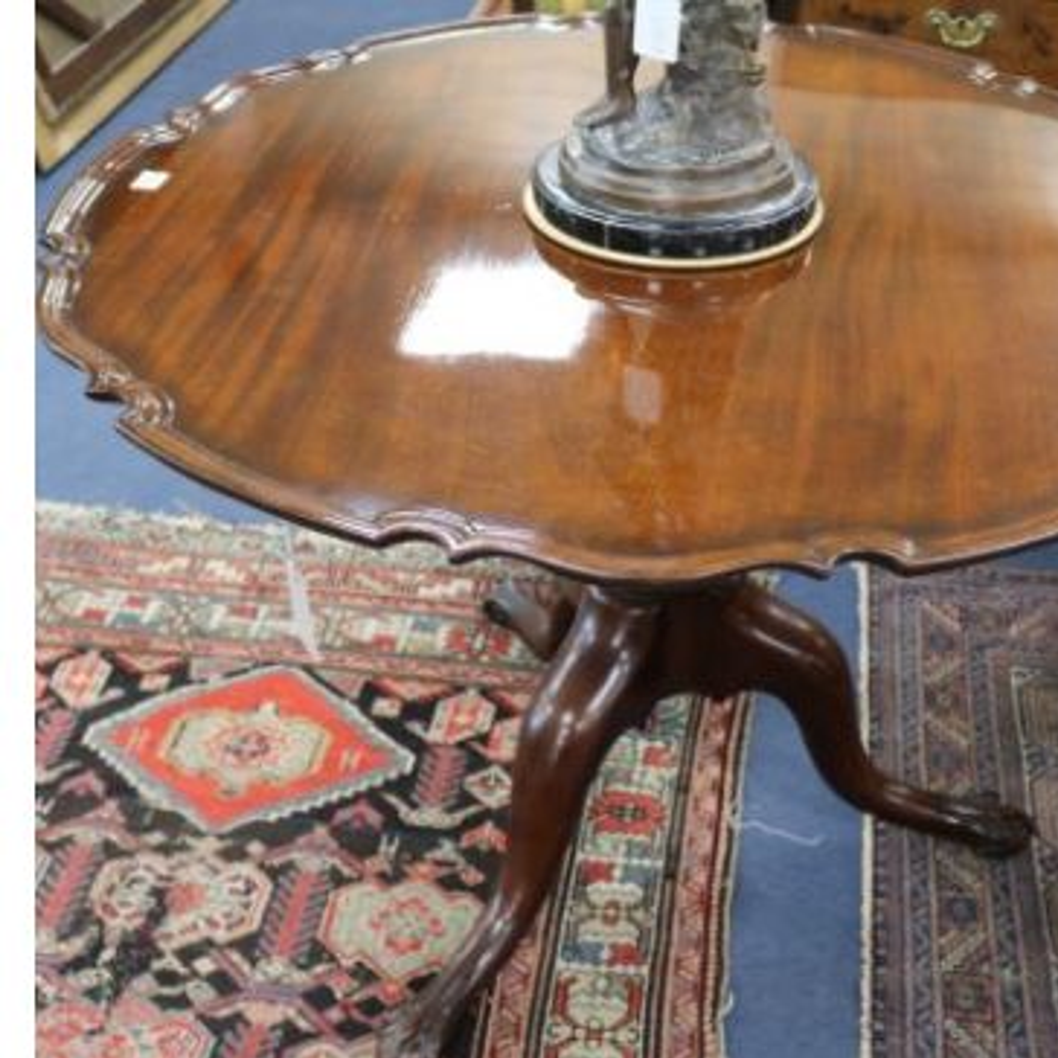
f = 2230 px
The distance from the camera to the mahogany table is 154 centimeters.
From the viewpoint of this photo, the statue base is 164 centimeters away.
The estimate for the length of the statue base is 22 centimeters.
